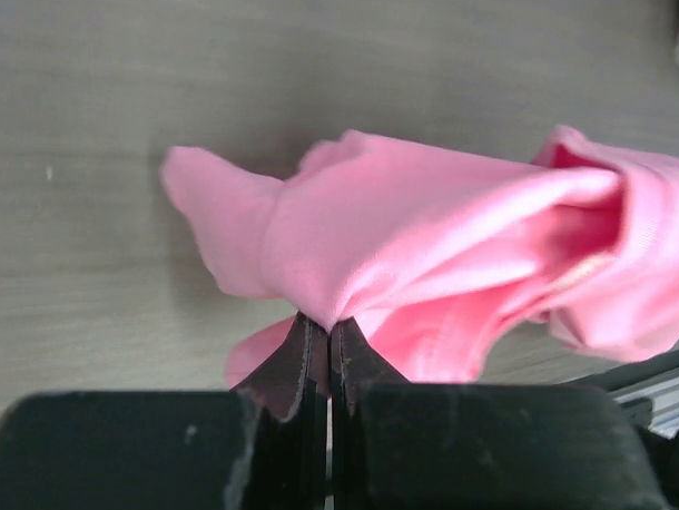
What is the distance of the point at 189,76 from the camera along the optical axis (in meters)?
0.278

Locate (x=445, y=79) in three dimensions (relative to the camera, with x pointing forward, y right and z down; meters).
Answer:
(0.375, 0.091, -0.150)

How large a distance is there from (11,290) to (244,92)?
18.5cm

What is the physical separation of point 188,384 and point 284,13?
26.4 centimetres

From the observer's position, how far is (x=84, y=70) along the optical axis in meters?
0.251

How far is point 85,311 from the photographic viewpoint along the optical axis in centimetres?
26.3

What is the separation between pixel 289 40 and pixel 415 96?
0.114 metres

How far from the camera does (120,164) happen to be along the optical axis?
0.867 ft

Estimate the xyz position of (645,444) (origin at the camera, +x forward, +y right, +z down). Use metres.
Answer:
(0.485, 0.344, 0.214)

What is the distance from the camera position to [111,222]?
0.265 m

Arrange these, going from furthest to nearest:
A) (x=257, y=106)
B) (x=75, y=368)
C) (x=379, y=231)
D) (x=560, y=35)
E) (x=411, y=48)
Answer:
1. (x=560, y=35)
2. (x=411, y=48)
3. (x=257, y=106)
4. (x=75, y=368)
5. (x=379, y=231)

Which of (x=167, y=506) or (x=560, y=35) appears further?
(x=560, y=35)

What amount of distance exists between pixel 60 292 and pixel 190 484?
10.81 inches

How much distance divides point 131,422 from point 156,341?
0.909 ft

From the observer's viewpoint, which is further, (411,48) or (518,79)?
(518,79)

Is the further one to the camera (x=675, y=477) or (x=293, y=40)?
(x=675, y=477)

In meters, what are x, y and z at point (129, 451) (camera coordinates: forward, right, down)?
(0.031, -0.015, 0.014)

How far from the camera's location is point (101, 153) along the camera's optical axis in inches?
10.19

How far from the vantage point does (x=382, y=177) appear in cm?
17.4

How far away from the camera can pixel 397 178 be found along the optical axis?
17.3 cm

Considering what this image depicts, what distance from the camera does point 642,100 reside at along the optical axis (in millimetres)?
517

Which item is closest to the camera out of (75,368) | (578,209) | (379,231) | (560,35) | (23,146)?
(379,231)

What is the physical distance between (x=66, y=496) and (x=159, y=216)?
0.886 feet
